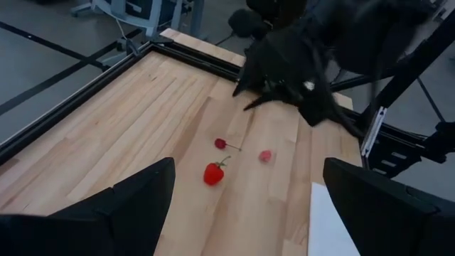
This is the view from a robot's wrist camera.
<question>Quick one: is the gripper right or left of the strawberry at (212, 173) in the frame?</question>
<answer>right</answer>
<question>Relative to the strawberry at (212, 173), how far left/right, up/down and forward/back is the cherry at (221, 143), using the camera's directions? Give it in inches.</question>
<answer>right 0.6, up 2.2 and forward 3.3</answer>
